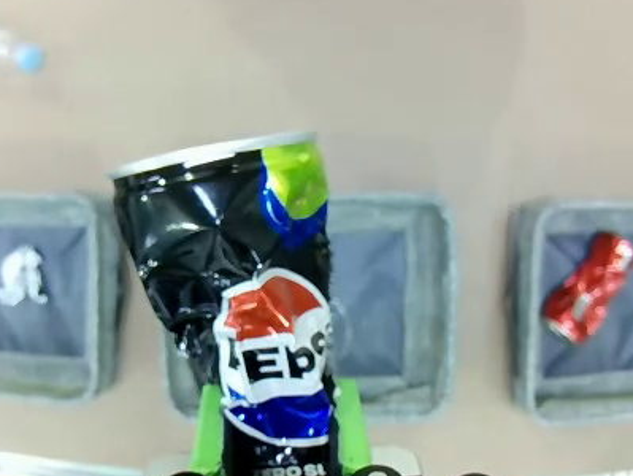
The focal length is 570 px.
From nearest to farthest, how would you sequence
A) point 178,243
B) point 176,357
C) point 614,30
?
1. point 178,243
2. point 176,357
3. point 614,30

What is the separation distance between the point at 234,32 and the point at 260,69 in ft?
0.18

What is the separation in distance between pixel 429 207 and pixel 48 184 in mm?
426

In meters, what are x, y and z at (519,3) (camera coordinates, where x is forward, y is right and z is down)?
(0.618, 0.241, -0.272)

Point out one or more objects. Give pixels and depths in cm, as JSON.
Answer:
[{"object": "dark blue can", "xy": [222, 259], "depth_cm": 11.4}]

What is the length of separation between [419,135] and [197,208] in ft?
1.76

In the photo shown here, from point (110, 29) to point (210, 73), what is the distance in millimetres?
137

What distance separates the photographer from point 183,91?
0.62 metres

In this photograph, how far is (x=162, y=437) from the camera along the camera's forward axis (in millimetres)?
628

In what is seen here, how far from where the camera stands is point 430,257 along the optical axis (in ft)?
1.99

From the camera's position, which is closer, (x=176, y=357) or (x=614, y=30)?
(x=176, y=357)

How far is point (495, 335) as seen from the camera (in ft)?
2.04

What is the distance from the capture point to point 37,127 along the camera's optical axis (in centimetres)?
62.8

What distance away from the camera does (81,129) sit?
0.63 metres

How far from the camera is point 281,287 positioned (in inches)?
4.62

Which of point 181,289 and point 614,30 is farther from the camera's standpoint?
point 614,30

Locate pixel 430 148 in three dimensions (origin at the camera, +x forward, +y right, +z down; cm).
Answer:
(62.2, 12.5, -9.7)

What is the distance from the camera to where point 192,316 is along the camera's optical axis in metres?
0.12
